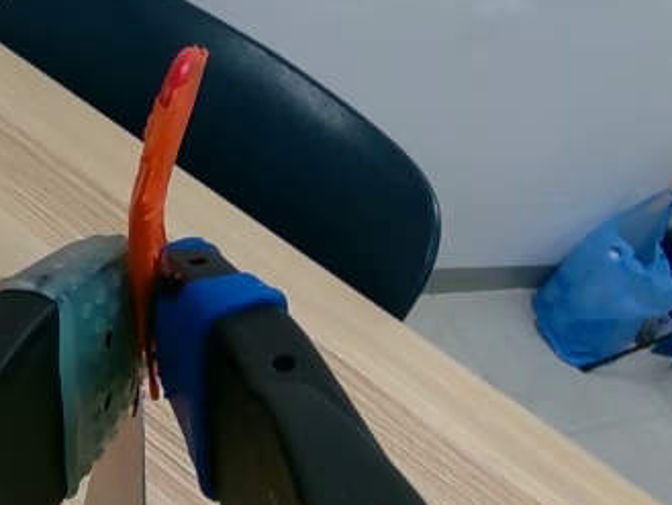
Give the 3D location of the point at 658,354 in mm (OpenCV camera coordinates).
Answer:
(800, 256, 2129)

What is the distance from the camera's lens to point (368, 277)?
621mm

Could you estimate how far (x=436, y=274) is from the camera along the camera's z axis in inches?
72.99

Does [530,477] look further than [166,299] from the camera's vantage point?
Yes

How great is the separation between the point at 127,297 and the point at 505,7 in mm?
1273

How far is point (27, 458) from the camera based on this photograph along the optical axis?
9.1 centimetres

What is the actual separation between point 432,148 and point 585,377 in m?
0.806

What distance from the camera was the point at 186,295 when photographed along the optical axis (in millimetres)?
106

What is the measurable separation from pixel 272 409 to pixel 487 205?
1.656 m

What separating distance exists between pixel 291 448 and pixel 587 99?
62.50 inches

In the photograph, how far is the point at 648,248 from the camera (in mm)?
1920

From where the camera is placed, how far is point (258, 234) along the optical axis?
0.602 metres

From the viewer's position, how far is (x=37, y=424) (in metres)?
0.093

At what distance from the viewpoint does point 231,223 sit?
600 mm

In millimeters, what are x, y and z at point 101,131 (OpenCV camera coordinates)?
(-185, -95, 611)

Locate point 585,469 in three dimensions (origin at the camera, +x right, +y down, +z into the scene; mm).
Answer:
(167, 147, 571)

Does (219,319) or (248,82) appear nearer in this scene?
(219,319)

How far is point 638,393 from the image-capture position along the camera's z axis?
202.8 centimetres

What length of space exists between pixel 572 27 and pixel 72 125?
1.028m

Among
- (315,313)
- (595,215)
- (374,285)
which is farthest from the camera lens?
(595,215)

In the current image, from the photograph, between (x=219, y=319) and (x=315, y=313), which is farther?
(x=315, y=313)

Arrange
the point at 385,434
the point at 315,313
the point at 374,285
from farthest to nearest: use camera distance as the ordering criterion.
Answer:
1. the point at 374,285
2. the point at 315,313
3. the point at 385,434

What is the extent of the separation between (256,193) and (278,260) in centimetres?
8.0
